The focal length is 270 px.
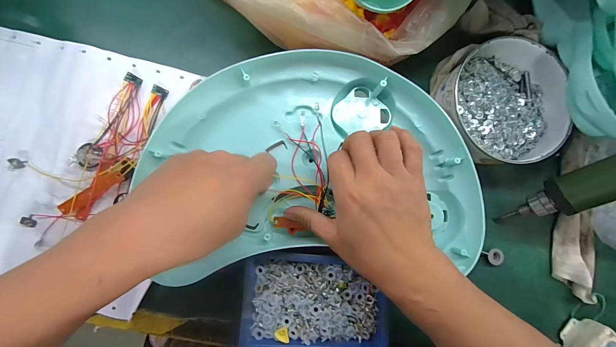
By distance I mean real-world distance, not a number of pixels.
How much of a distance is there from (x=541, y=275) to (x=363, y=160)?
11.74 inches

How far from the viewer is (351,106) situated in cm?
30.6

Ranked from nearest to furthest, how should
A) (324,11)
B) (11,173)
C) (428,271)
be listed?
(428,271)
(324,11)
(11,173)

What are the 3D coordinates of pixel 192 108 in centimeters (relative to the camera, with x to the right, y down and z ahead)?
(-11.3, -6.4, 26.8)

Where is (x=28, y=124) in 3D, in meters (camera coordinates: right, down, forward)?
(-0.314, -0.055, 0.307)

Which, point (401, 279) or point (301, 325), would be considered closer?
point (401, 279)

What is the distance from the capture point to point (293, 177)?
29.2 centimetres

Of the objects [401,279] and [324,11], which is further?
[324,11]

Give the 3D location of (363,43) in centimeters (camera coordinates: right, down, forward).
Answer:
(5.9, -13.7, 29.0)

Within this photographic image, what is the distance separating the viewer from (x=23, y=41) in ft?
1.02

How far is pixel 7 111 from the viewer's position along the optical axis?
30.6 cm

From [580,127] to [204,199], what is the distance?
378 mm

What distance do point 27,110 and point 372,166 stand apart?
15.07 inches

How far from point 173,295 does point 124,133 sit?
0.621 ft

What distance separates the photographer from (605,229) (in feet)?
1.07

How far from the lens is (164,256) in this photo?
17.0 cm

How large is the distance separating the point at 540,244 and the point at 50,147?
0.59 m

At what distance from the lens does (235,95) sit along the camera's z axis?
28.5 centimetres

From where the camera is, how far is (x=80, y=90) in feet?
1.02

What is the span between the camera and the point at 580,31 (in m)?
0.28

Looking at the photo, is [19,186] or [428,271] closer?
[428,271]

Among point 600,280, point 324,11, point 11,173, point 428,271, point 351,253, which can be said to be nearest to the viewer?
point 428,271

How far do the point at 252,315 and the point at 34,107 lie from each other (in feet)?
1.10
